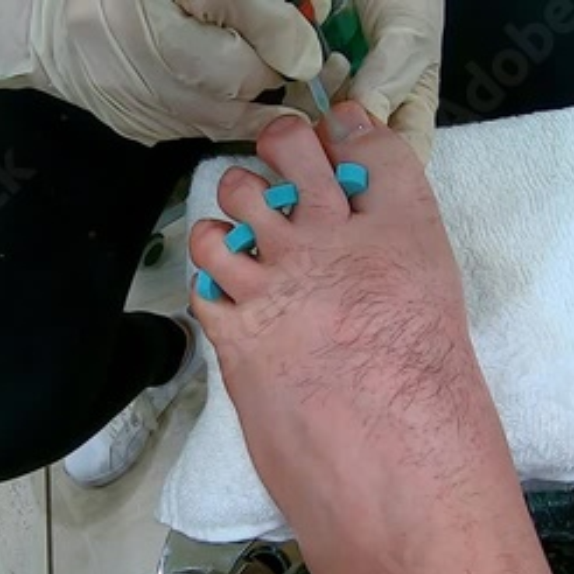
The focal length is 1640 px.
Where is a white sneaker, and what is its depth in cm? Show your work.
Pixel: (131, 425)
Edge pixels: (80, 486), (197, 344)
Size in the image = sqrt((197 - 80)**2 + (486 - 344)**2) = 184 px
Physical size ~ 20.0 cm
Distance = focal length * physical size / size in the image = 1640 * 20.0 / 184 = 178.3 cm
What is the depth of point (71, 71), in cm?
127.8
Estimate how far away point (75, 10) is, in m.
1.25
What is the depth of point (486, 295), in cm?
123.0
